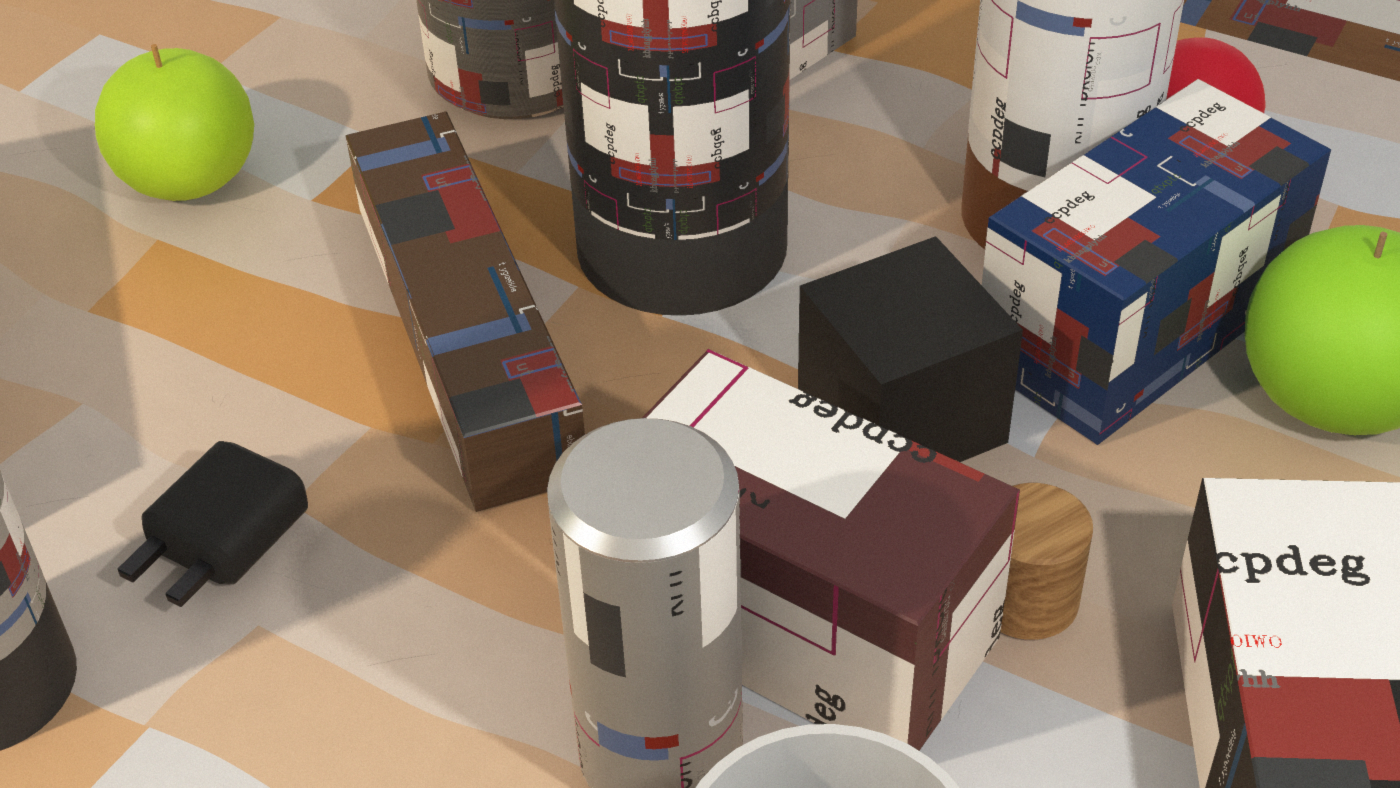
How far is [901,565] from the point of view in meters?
0.58

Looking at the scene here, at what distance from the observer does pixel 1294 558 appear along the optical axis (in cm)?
59.2

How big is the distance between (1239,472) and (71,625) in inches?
16.58

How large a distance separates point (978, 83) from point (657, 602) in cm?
31.5

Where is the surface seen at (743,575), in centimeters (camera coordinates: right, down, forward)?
(1.4, 5.7, 60.2)

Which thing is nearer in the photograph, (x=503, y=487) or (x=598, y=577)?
(x=598, y=577)

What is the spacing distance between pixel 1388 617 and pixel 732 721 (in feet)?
0.65

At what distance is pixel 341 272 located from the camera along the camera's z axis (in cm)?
79.7

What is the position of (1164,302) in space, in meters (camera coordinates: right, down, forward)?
(0.166, -0.033, 0.690)

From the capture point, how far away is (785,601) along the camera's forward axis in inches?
23.53

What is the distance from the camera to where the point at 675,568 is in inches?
20.45

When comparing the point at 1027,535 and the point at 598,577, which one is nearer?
the point at 598,577

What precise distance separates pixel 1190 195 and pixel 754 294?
0.18m

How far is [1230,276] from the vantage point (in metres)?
0.72

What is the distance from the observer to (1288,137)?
726mm

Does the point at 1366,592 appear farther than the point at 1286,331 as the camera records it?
No

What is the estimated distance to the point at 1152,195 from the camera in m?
0.70
